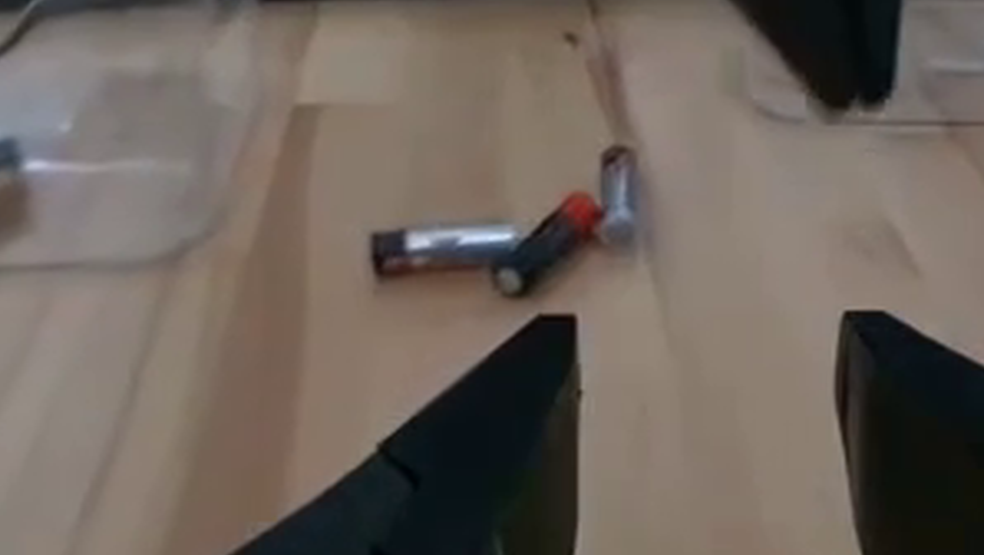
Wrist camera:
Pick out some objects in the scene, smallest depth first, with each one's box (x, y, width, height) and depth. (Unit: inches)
- battery: [370, 221, 148, 57]; 14.3 in
- battery: [492, 192, 112, 105]; 14.7 in
- battery: [598, 145, 43, 103]; 15.5 in

